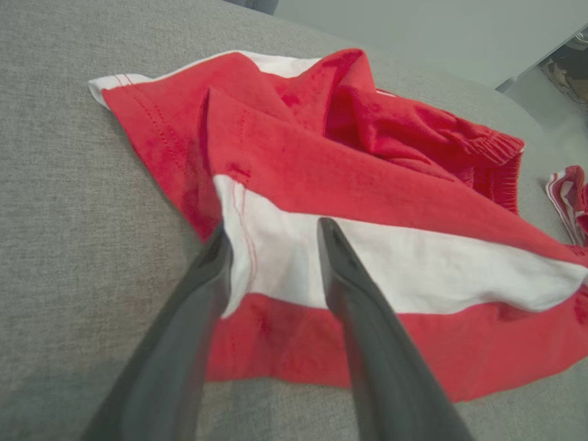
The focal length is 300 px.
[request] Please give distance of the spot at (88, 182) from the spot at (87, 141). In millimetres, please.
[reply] Around 21 mm.
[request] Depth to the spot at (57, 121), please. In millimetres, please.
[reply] The depth is 118 mm.
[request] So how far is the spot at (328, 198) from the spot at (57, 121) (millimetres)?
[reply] Looks like 124 mm.
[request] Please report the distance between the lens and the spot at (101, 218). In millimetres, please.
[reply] Around 113 mm.
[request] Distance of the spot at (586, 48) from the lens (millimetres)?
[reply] That's 1970 mm.
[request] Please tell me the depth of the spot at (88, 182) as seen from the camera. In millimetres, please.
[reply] Approximately 116 mm.
